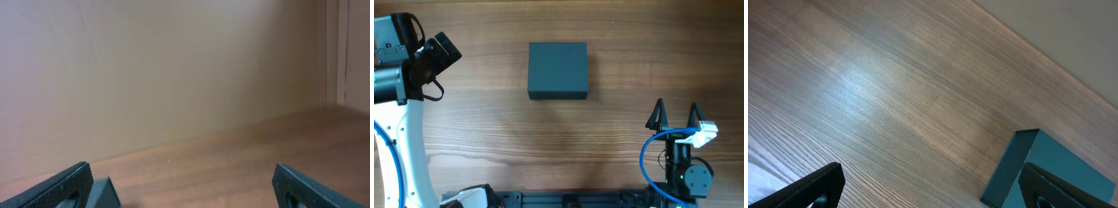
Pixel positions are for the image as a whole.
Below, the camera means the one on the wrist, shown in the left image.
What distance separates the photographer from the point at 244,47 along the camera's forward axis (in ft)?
1.95

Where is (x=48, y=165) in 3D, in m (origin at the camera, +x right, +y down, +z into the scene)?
(-0.492, 0.227, 0.677)

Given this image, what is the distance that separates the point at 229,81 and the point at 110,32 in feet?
1.32

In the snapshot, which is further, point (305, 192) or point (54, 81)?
point (54, 81)

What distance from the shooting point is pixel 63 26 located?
553 millimetres

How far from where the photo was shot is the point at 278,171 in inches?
3.58

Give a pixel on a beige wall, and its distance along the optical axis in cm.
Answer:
(174, 69), 60.4 cm

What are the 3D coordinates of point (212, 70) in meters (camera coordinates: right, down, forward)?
(0.097, -0.108, 0.611)

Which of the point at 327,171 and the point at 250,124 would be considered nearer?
the point at 327,171

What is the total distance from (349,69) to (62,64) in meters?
0.91

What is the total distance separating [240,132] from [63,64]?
0.61m

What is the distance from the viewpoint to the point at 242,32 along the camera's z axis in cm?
58.2

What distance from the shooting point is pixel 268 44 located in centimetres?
59.7

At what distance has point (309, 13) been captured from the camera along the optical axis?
575 millimetres

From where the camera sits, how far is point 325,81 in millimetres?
642

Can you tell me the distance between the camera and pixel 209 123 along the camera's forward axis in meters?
0.66

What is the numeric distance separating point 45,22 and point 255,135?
2.369ft

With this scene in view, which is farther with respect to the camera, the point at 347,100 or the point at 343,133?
the point at 347,100
